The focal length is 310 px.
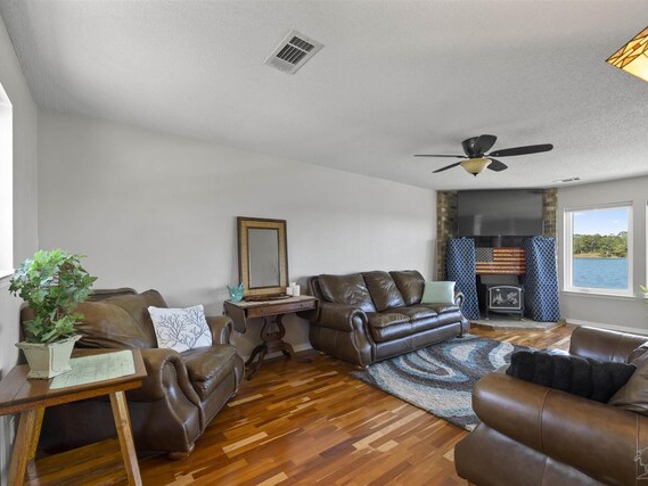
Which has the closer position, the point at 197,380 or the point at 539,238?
the point at 197,380

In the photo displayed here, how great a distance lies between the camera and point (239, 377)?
8.70 ft

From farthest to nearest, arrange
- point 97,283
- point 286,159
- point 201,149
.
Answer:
point 286,159 > point 201,149 > point 97,283

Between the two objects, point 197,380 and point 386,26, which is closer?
point 386,26

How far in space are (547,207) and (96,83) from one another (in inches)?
257

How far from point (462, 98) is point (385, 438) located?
8.10 feet

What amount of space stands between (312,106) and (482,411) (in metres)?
2.28

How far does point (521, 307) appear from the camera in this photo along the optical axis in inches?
212

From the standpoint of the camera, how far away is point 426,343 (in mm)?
3855

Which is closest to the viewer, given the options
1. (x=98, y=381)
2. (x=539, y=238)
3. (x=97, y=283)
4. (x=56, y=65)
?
(x=98, y=381)

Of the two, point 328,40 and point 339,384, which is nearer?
point 328,40

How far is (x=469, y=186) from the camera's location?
5.33 metres

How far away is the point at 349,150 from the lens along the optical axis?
11.8ft

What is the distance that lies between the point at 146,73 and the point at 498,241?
576 cm

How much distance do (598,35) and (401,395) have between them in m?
2.75

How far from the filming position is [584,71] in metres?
1.90

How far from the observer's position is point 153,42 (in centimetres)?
174

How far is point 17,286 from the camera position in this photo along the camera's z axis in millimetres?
1486

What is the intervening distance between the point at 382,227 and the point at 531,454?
389cm

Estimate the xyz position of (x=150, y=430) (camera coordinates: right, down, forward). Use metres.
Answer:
(-1.01, 1.10, 1.87)

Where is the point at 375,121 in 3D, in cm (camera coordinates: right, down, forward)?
(45, -107, 274)

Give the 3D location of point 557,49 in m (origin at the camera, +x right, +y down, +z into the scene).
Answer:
(1.30, -1.07, 1.70)

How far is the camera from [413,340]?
12.2 ft
